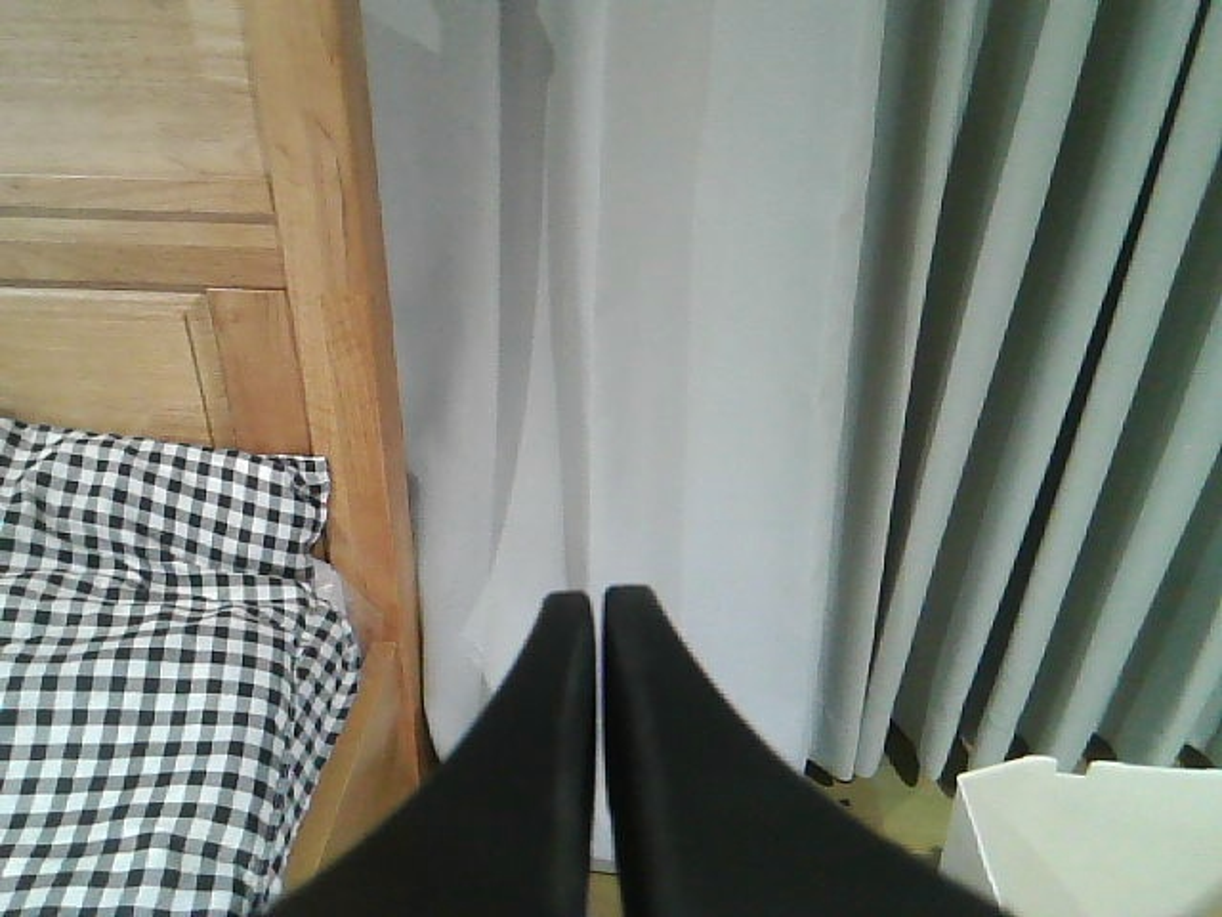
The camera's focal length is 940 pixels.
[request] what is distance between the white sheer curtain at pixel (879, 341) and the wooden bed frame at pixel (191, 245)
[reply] 0.624 metres
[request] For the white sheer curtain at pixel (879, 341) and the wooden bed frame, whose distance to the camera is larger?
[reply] the white sheer curtain
